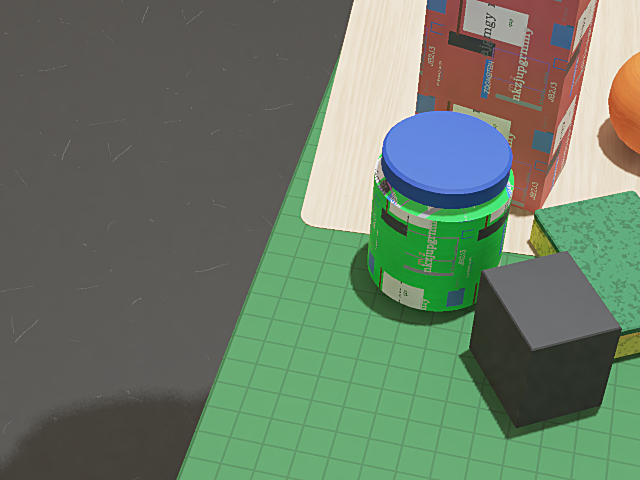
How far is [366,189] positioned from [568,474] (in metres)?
0.256

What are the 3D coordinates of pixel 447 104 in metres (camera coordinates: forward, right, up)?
(0.886, 0.082, 0.087)

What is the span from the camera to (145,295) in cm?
190.4

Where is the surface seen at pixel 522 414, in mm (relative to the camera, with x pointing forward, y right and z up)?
(769, 113, -98)

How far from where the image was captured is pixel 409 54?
103.9 cm

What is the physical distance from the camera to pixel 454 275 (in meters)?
0.813

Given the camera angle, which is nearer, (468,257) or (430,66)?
(468,257)

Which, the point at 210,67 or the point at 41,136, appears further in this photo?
the point at 210,67

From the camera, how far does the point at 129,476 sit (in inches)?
66.01

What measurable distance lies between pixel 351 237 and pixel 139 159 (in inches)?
50.03

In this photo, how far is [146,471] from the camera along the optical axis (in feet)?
5.522

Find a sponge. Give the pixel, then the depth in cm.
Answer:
(600,252), 84.7 cm

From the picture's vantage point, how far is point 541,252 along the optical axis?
87.5 cm

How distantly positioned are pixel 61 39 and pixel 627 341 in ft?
5.592

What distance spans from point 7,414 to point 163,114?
64.2 centimetres

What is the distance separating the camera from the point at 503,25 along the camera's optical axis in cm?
82.9

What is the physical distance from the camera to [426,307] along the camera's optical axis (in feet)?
2.728

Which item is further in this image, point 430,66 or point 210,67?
point 210,67
